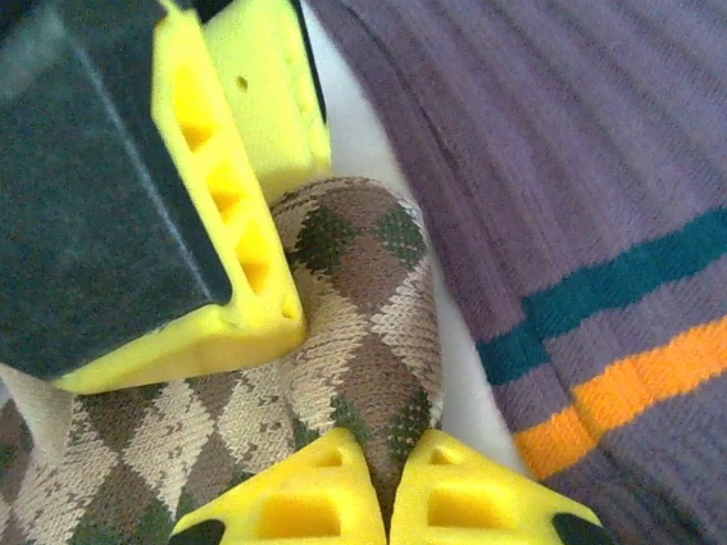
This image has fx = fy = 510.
Would you say the surface at (116, 421) sits under 25 cm away from the camera? Return a boolean.
True
Would you say the brown-tan checkered fabric sock at pixel (362, 316) sits under 4 cm away from the camera? Return a boolean.
False
Would you say the surface at (568, 150) sits under 20 cm away from the camera? Return a boolean.
True
